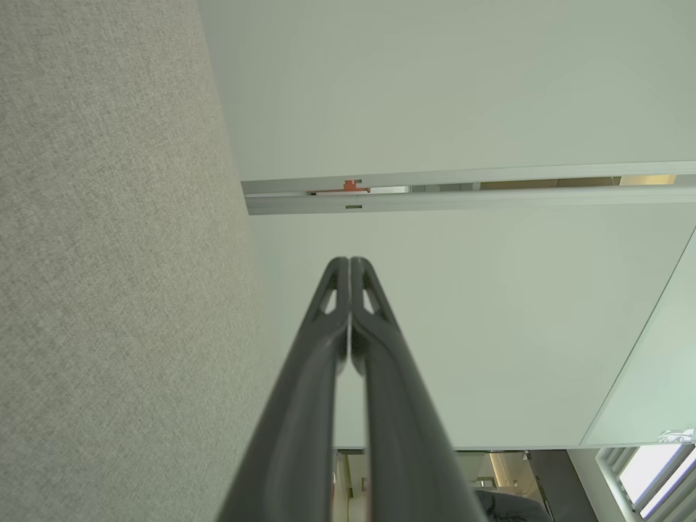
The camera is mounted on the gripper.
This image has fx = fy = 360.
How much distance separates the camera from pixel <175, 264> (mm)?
248 mm
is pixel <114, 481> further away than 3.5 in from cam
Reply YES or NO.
YES
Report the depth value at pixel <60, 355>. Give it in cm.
15.4 cm
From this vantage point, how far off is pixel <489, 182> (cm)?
71.1 cm
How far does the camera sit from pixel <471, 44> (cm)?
58.3 cm
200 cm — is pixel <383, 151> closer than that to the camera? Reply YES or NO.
YES
